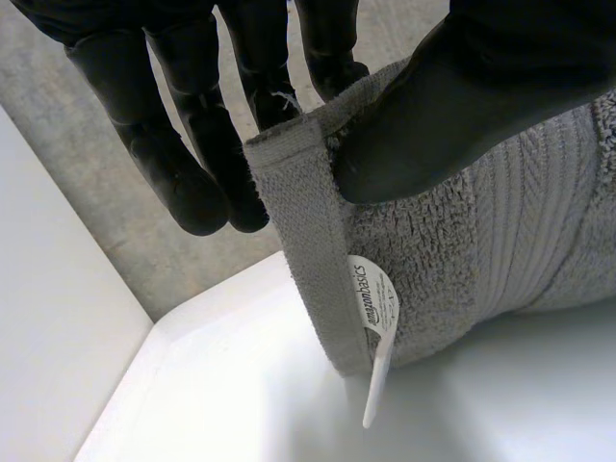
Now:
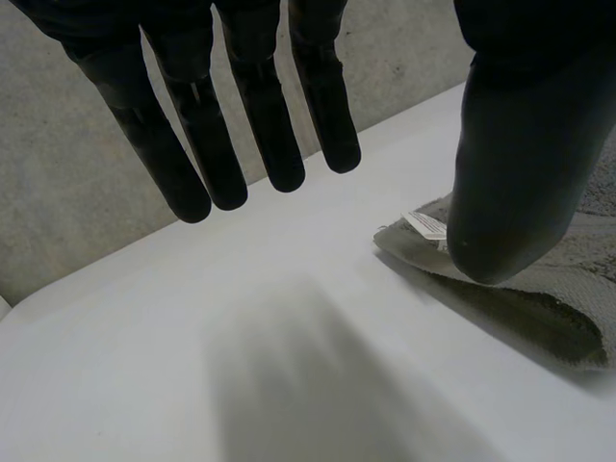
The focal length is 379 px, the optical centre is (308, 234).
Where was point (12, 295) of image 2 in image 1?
[154, 311]
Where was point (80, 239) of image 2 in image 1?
[213, 257]
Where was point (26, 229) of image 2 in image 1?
[167, 248]
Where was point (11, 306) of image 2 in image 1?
[153, 322]
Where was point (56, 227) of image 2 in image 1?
[192, 246]
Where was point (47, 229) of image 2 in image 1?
[185, 248]
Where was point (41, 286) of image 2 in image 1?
[178, 303]
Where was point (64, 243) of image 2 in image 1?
[198, 262]
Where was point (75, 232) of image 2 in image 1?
[209, 250]
